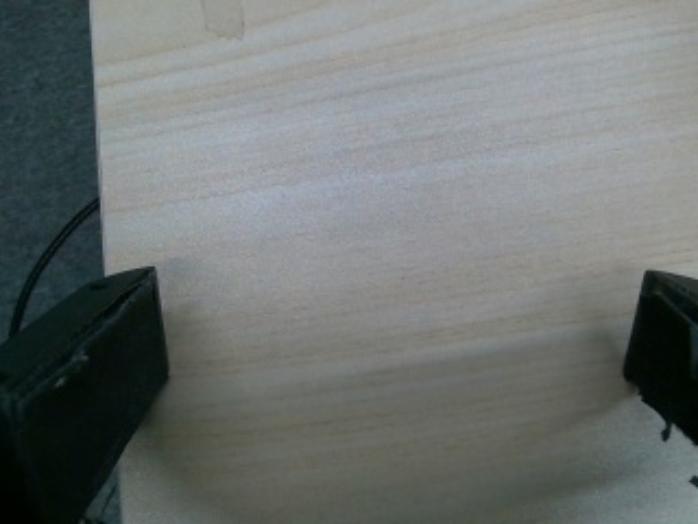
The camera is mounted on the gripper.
From where this photo was taken, how far away is the surface at (175, 29) (cm)? Round it. 12
Find the depth of the surface at (256, 363). (in cm) Round it. 10
What's the spatial distance between the surface at (175, 29) and the surface at (304, 289) (cm)? Round it. 7
